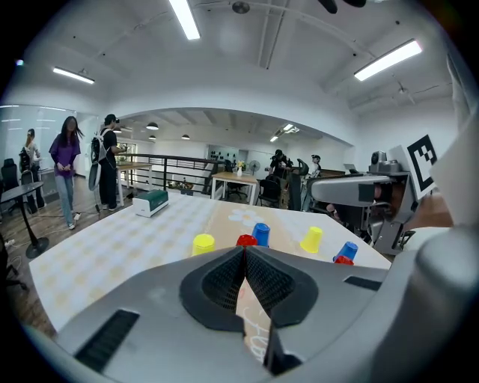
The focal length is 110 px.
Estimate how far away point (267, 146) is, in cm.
442.5
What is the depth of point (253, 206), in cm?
71.4
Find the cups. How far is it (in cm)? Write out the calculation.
Location: (247, 240)
Endpoints: (237, 240), (257, 240)
Size in pixels = 257 - 237 = 20 px
Actual size ≈ 4.7 cm
Depth = focal length × actual size / size in pixels = 110 × 4.7 / 20 = 25.9 cm
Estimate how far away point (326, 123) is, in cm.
202.8
